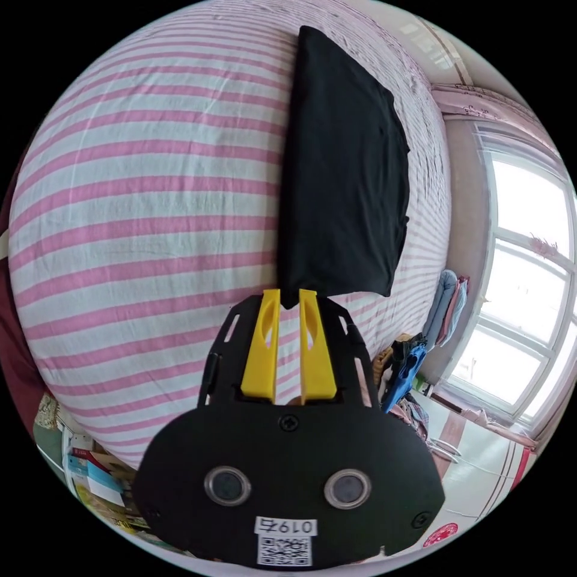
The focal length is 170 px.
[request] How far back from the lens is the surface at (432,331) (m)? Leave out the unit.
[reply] 1.027
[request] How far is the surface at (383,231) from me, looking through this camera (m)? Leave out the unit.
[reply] 0.300
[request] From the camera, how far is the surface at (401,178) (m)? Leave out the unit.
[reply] 0.294
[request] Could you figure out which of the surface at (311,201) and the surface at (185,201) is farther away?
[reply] surface at (311,201)
